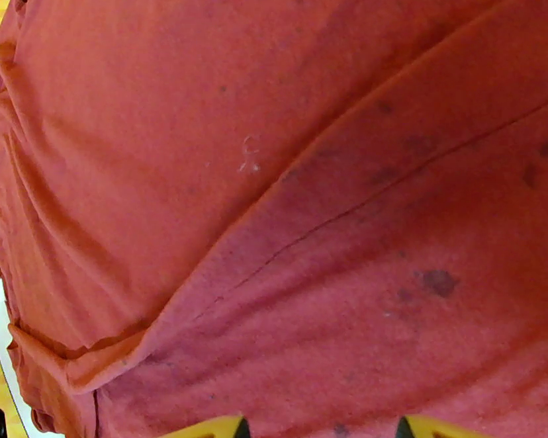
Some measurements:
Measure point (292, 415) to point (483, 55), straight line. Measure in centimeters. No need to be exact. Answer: 15 centimeters.
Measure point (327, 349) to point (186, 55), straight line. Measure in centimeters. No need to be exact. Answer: 13 centimeters.
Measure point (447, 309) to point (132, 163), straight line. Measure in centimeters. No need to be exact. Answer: 16 centimeters.
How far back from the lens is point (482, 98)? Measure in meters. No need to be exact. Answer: 0.11 meters.
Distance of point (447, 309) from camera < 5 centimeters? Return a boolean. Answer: False
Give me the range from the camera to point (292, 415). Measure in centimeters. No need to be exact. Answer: 17 centimeters.
